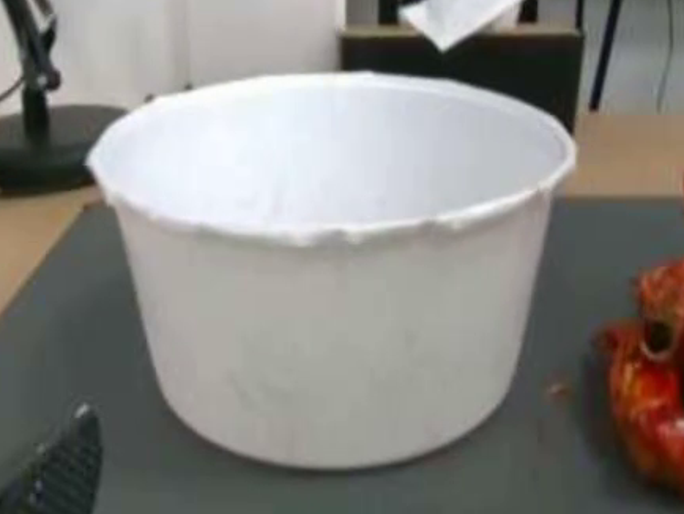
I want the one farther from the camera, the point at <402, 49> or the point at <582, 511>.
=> The point at <402, 49>
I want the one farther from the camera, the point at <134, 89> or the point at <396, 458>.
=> The point at <134, 89>
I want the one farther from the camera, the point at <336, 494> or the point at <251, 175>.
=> The point at <251, 175>
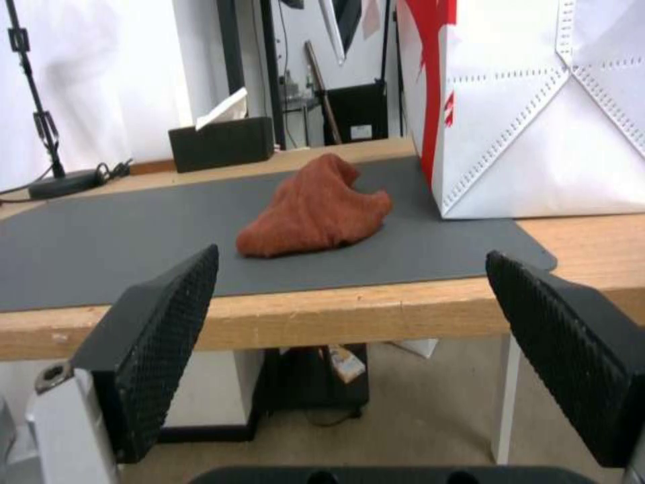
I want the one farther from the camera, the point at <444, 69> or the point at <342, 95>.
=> The point at <342, 95>
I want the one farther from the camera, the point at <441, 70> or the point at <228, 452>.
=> The point at <228, 452>
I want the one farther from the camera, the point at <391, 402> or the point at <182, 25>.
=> The point at <391, 402>
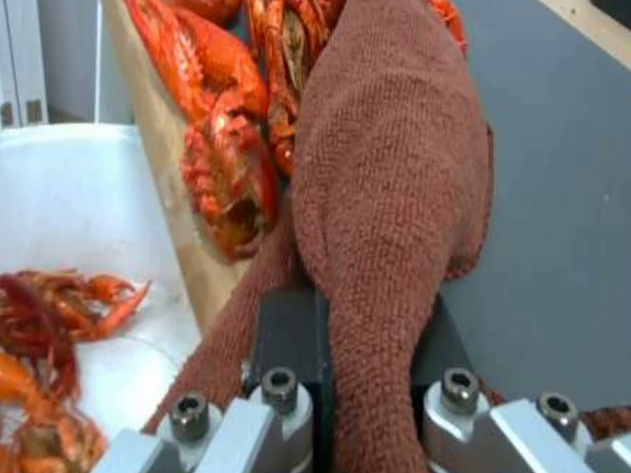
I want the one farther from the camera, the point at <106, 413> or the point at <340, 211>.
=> The point at <106, 413>
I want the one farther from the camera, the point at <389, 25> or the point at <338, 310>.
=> The point at <389, 25>
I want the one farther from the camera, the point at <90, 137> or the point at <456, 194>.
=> The point at <90, 137>
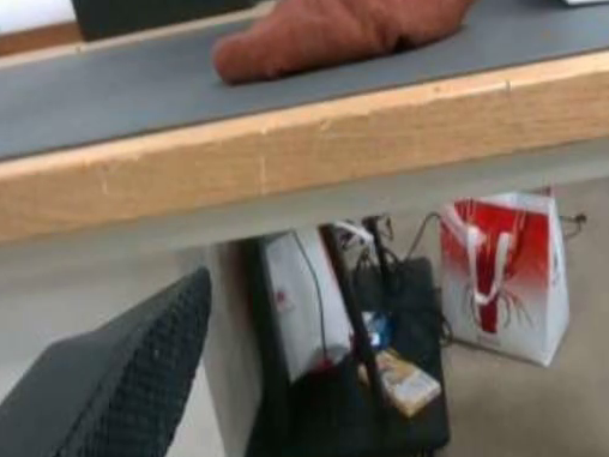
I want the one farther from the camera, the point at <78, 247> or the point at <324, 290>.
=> The point at <324, 290>
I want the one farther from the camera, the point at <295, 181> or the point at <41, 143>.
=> The point at <41, 143>
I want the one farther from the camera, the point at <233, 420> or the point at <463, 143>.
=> The point at <233, 420>
